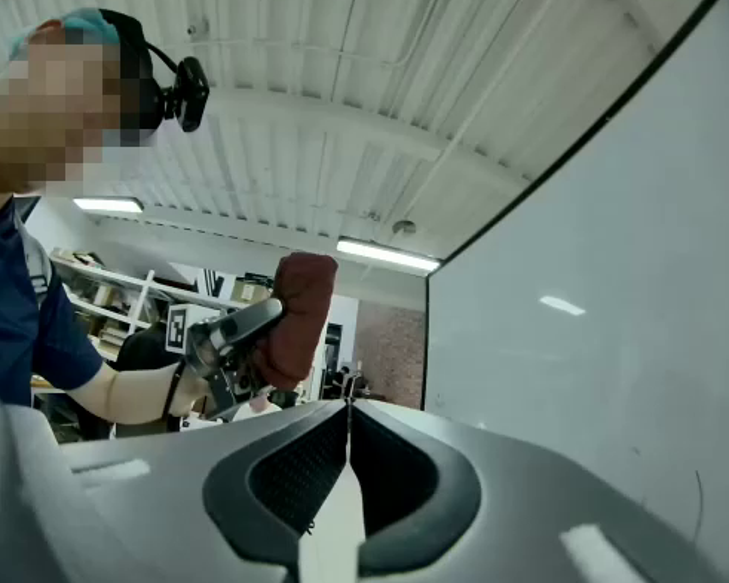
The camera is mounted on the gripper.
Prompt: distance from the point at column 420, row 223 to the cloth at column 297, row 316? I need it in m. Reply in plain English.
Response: Somewhere around 2.13 meters.

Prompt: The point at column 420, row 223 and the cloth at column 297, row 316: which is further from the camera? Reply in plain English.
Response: The point at column 420, row 223 is farther.

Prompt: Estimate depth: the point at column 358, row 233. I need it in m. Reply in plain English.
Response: It's roughly 2.50 meters from the lens.

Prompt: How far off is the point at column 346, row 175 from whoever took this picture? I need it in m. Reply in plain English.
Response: The point at column 346, row 175 sits about 1.84 meters away.

